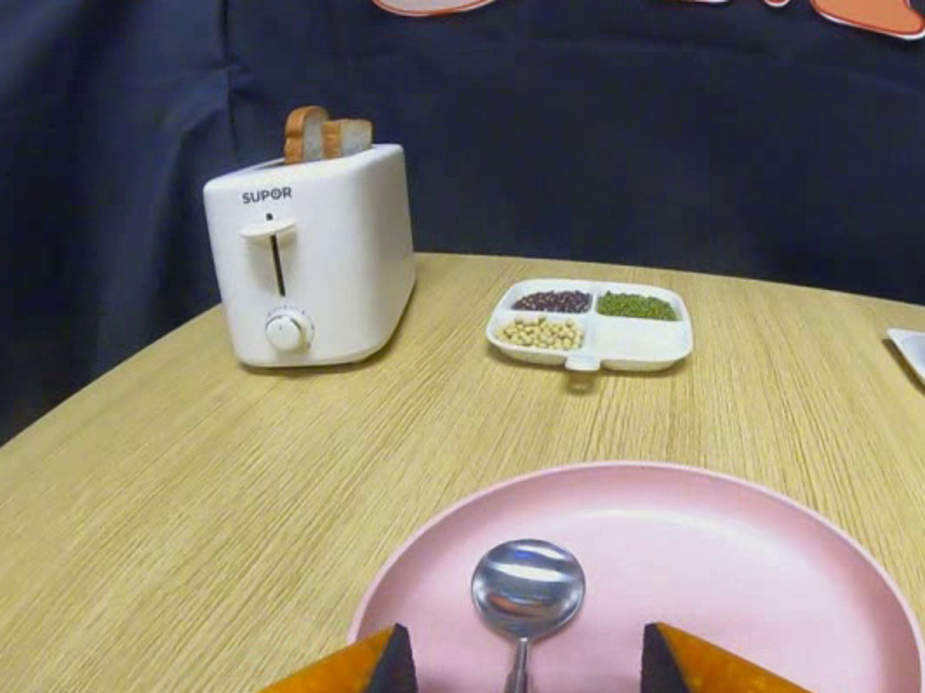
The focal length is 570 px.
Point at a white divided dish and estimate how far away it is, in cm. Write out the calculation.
Position in the image: (593, 327)
Opposite edges: (487, 321), (692, 331)
Size in pixels = sqrt((692 - 487)^2 + (331 - 321)^2) = 205 px
Real size: about 16.2 cm
Depth = focal length * real size / size in pixels = 570 * 16.2 / 205 = 45.0 cm
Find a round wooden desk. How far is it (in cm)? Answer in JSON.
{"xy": [167, 525], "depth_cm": 24.5}
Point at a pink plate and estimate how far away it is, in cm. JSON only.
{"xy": [776, 577], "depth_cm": 21.4}
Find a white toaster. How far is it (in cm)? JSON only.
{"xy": [310, 256], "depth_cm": 34.0}
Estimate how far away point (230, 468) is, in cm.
29.2
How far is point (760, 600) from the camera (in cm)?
20.5
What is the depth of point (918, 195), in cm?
53.0
